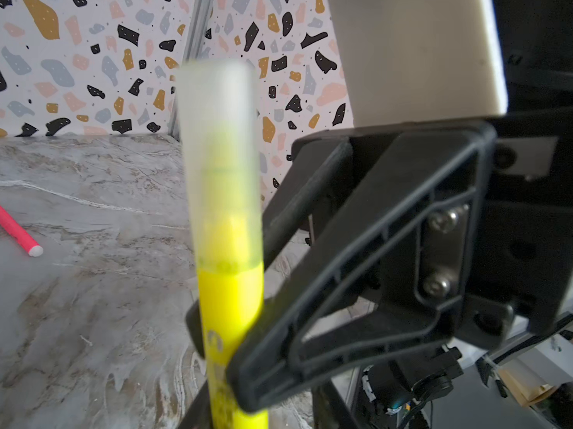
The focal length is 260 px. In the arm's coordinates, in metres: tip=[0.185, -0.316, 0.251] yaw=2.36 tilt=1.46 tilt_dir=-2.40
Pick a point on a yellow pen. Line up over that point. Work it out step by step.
Yellow pen: at (217, 109)
Spot straight below the gripper: (269, 391)
Offset right in the picture ≈ -0.045 m
Offset up in the picture ≈ 0.003 m
Picture right, in the arm's axes = (cos(yaw), sin(yaw)) = (cos(2.36), sin(2.36)) = (-0.710, 0.704)
Picture up, in the arm's axes = (-sin(yaw), cos(yaw)) = (-0.704, -0.710)
Move = offset right * picture right + offset up * picture up = -0.045 * (-0.710, 0.704) + 0.003 * (-0.704, -0.710) = (0.030, -0.034) m
Goal = tip + move = (0.185, -0.316) + (0.030, -0.034) = (0.215, -0.350) m
Length of the move = sqrt(0.030^2 + (-0.034)^2) = 0.045 m
Lined up to begin with (within 0.02 m)? 0.045 >= 0.02, so no
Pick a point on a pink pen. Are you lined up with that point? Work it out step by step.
Pink pen: at (5, 221)
Spot straight below the gripper: (269, 391)
Offset right in the picture ≈ -0.282 m
Offset up in the picture ≈ 0.253 m
Picture right, in the arm's axes = (cos(yaw), sin(yaw)) = (cos(2.36), sin(2.36)) = (-0.710, 0.704)
Picture up, in the arm's axes = (-sin(yaw), cos(yaw)) = (-0.704, -0.710)
Move = offset right * picture right + offset up * picture up = -0.282 * (-0.710, 0.704) + 0.253 * (-0.704, -0.710) = (0.022, -0.378) m
Goal = tip + move = (0.185, -0.316) + (0.022, -0.378) = (0.207, -0.694) m
Length of the move = sqrt(0.022^2 + (-0.378)^2) = 0.379 m
Lined up (within 0.02 m)? 0.379 >= 0.02, so no
